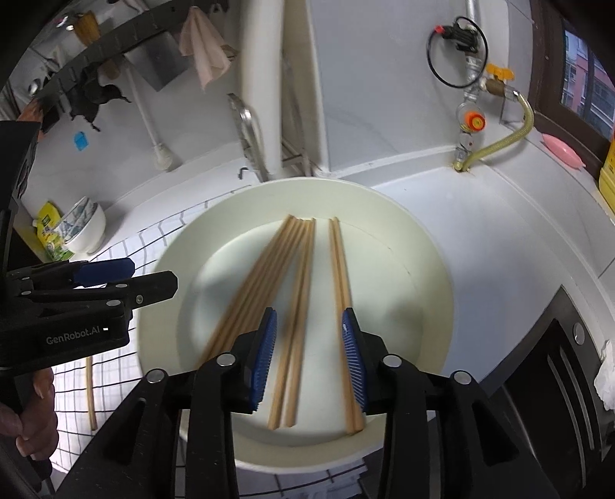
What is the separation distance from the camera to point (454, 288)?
0.159 meters

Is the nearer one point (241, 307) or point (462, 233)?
point (241, 307)

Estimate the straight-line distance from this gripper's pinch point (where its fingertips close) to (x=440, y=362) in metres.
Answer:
0.096

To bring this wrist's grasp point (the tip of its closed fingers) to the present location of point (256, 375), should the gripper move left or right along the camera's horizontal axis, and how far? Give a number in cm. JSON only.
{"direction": "left", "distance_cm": 1.9}

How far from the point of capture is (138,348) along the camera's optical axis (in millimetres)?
159

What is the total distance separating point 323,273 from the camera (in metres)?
0.255

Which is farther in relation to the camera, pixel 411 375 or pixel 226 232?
pixel 226 232

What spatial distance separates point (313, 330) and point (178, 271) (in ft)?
0.553

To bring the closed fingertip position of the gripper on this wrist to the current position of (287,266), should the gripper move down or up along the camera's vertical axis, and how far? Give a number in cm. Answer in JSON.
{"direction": "up", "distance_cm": 3.1}

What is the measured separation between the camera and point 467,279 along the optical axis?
0.820 feet

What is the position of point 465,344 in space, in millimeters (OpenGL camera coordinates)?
(170, -90, -203)

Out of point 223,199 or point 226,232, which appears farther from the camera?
point 226,232

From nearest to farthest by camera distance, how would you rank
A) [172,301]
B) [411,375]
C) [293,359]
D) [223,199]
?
[411,375] < [293,359] < [172,301] < [223,199]

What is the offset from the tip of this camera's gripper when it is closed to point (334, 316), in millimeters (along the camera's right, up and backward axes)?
(24, -16, -94)

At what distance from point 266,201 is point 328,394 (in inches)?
9.05

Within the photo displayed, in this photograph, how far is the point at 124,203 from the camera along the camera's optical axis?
0.449 meters

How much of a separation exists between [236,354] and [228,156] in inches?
20.90

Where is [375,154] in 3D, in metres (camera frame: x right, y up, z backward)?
(0.109, 0.175, -0.346)

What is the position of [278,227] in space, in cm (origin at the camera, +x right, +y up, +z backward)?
(-4.0, 4.6, -30.5)

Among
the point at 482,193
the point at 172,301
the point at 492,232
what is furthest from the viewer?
the point at 482,193

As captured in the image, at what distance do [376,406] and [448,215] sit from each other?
34.4cm

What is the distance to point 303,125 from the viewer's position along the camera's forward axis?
0.318 meters

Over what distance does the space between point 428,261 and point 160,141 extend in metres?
0.557

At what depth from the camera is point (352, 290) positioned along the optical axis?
238mm

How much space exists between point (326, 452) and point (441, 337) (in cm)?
12.0

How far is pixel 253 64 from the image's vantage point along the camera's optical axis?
0.741ft

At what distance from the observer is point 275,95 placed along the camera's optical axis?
0.223 meters
